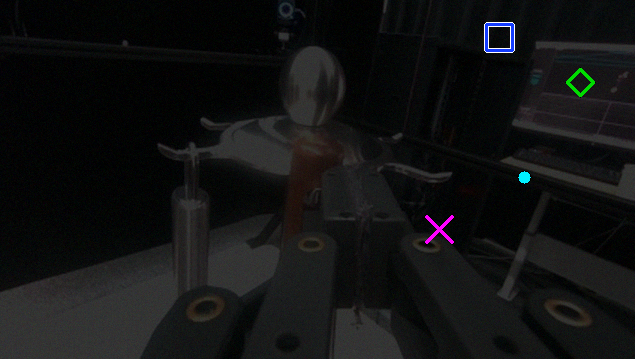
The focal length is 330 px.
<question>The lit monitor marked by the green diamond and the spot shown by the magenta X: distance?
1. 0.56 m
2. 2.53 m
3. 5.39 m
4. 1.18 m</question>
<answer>4</answer>
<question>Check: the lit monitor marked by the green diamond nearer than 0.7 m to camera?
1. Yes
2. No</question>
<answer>2</answer>
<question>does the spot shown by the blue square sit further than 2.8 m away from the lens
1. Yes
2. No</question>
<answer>2</answer>
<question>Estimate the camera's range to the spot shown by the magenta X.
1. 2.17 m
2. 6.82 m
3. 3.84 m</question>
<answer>1</answer>
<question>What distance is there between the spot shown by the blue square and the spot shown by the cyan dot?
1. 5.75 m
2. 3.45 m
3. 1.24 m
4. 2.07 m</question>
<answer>3</answer>
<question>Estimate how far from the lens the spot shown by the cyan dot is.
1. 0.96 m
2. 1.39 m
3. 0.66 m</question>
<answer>1</answer>
